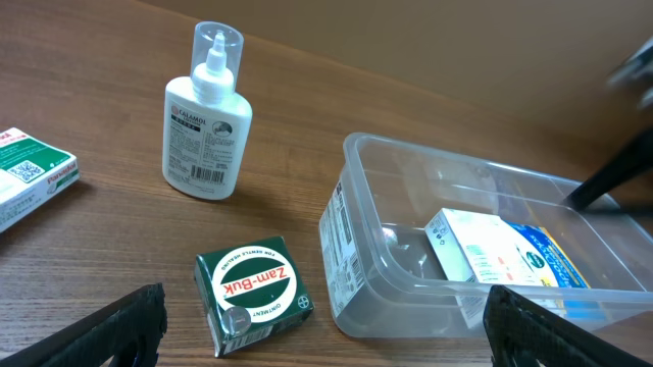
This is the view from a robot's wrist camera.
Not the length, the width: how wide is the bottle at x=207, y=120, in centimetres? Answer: 6.1 centimetres
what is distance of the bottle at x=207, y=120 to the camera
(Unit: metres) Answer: 0.229 metres
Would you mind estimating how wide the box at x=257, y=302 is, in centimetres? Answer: 6.4 centimetres
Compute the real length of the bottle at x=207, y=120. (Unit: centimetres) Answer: 13.5 centimetres
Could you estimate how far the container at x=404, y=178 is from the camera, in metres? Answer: 0.297 metres
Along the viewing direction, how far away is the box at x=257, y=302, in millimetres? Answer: 210 millimetres
